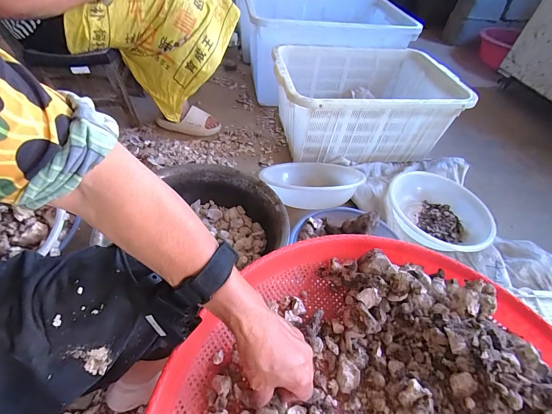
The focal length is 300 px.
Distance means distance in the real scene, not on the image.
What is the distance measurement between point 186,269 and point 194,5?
3.255 feet

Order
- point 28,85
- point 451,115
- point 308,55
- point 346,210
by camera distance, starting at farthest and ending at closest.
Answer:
1. point 308,55
2. point 451,115
3. point 346,210
4. point 28,85

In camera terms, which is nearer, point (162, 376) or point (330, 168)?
point (162, 376)

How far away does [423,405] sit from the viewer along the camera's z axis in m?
0.326

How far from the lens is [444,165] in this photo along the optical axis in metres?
1.037

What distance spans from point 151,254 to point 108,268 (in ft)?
0.320

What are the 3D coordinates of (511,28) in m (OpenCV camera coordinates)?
(1.568, -1.187, 1.967)

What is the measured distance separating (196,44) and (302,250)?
85.3cm

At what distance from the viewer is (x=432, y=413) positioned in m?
0.325

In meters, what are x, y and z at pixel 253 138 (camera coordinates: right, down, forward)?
(-0.087, -0.271, 1.175)

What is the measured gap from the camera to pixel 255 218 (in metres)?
0.855

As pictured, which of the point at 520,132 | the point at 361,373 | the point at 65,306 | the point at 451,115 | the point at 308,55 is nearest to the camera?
the point at 65,306

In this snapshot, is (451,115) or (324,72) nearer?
(451,115)

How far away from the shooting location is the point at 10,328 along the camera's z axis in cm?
27.3

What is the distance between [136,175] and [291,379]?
233 mm

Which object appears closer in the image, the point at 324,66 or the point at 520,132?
the point at 324,66

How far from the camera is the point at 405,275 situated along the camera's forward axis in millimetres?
394

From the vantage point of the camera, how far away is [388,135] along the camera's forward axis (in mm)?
1010

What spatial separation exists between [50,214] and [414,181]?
1001 mm

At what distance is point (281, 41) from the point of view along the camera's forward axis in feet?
3.666

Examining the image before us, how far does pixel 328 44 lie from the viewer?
113.6cm

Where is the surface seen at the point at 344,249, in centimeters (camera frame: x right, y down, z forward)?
(10.4, 6.4, 44.9)

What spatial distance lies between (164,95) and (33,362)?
37.97 inches
